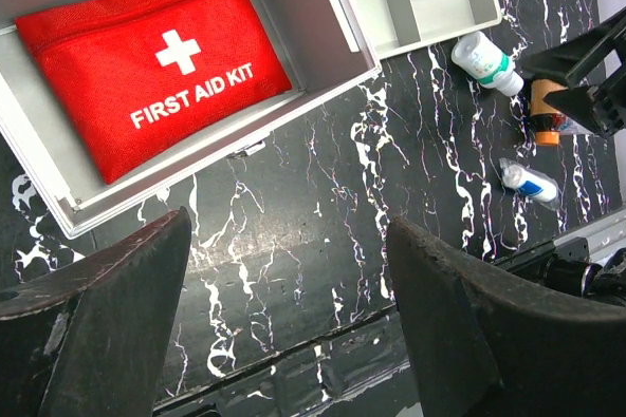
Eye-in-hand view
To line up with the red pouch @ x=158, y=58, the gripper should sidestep left.
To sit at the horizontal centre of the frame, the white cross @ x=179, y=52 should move right.
